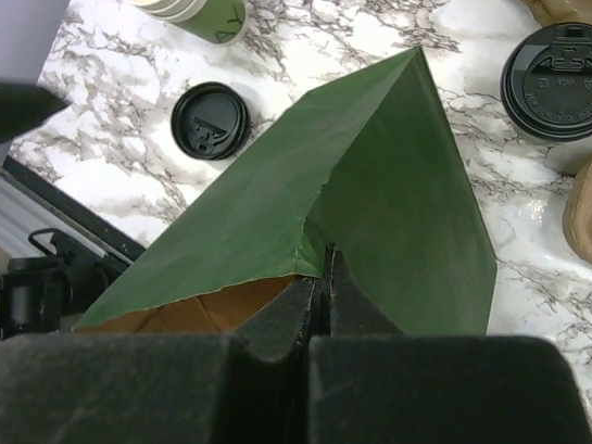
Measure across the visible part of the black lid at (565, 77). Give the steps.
Real size: about 8.6 cm
Edges: (565, 23), (565, 141)
Size in pixels = 141 - 23 = 118 px
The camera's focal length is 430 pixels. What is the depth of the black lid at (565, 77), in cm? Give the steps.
Distance = focal length * real size / size in pixels = 430 * 8.6 / 118 = 31.3 cm
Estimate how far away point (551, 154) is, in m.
0.42
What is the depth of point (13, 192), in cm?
63.1
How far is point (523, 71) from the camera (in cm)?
32.0
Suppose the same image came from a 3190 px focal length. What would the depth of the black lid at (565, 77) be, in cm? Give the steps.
Distance = focal length * real size / size in pixels = 3190 * 8.6 / 118 = 232.5 cm
